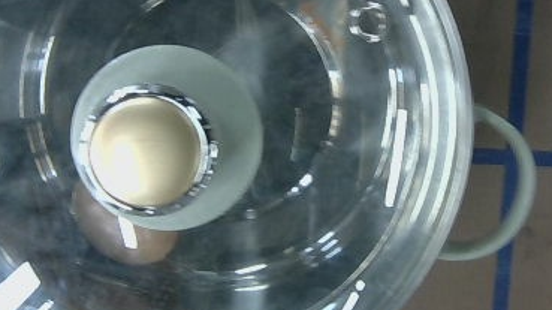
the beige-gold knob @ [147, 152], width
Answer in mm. About 35 millimetres across.
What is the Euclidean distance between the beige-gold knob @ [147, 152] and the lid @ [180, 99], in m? Just about 0.020 metres.
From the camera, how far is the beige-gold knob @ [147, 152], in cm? Depth: 21.6 centimetres.
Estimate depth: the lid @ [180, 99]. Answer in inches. 8.8 inches or so.
